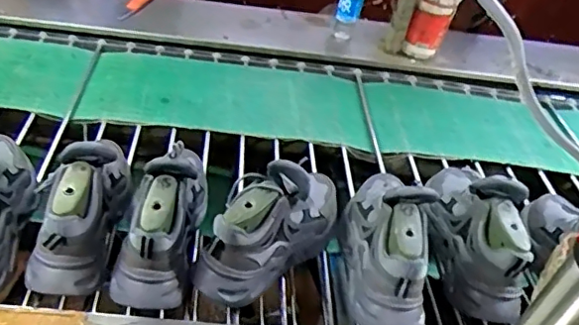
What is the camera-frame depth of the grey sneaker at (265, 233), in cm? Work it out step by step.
Opposite edges: (300, 163), (229, 306)
Actual span across the line of sight: about 23.5 cm
Apparent span = sqrt((300 - 229)^2 + (306 - 163)^2) = 160 px
Focal length: about 560 px
Depth = focal length * actual span / apparent span = 560 * 23.5 / 160 = 82.2 cm
